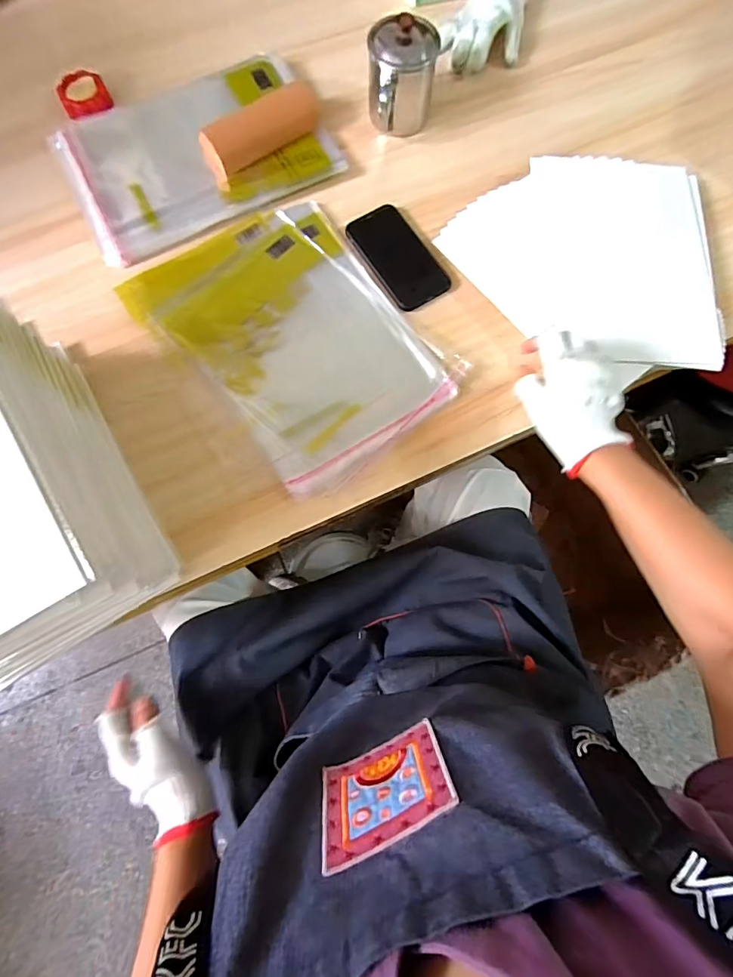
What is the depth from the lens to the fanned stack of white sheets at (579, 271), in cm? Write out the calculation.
Opposite edges: (435, 246), (710, 248)
Real size across the line of sight: about 34.1 cm
Size in pixels = sqrt((710 - 435)^2 + (248 - 246)^2) = 275 px
Focal length: about 460 px
Distance = focal length * real size / size in pixels = 460 * 34.1 / 275 = 57.0 cm
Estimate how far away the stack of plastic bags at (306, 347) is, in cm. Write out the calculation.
Opposite edges: (208, 239), (378, 450)
Real size across the line of sight: about 33.4 cm
Size in pixels = sqrt((378 - 208)^2 + (450 - 239)^2) = 271 px
Distance = focal length * real size / size in pixels = 460 * 33.4 / 271 = 56.7 cm
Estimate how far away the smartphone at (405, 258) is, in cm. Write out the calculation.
Opposite edges: (364, 215), (431, 302)
Real size across the line of sight: about 14.0 cm
Size in pixels = sqrt((431 - 364)^2 + (302 - 215)^2) = 110 px
Distance = focal length * real size / size in pixels = 460 * 14.0 / 110 = 58.5 cm
